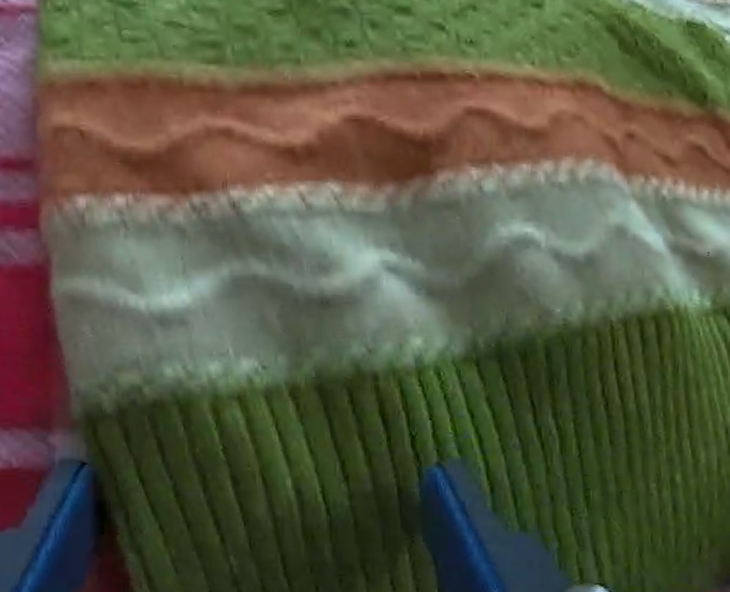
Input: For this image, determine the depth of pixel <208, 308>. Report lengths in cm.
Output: 11.7
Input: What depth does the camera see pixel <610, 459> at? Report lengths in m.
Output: 0.139
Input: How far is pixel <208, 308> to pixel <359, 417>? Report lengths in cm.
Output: 3.5
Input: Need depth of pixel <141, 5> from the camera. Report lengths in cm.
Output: 14.0
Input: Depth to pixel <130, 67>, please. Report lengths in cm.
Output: 13.2
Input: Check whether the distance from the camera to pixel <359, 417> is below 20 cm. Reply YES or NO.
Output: YES
